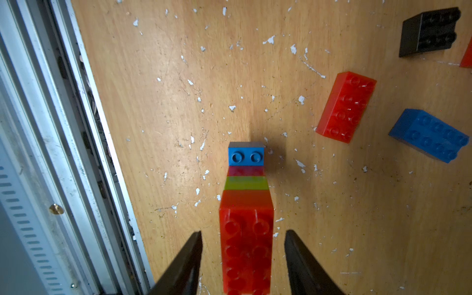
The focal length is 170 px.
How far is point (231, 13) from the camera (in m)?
0.167
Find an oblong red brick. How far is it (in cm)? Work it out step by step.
Pixel: (246, 230)
Endpoints: (220, 241), (272, 242)
Size in pixels = sqrt((272 - 220)^2 + (242 - 241)^2) = 52 px
True size ≈ 2.9 cm
Distance = focal length * true size / size in pixels = 170 * 2.9 / 52 = 9.5 cm
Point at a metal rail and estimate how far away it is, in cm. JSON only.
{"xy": [76, 128], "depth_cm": 20.9}
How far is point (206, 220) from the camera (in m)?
0.232
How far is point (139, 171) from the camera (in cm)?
21.6
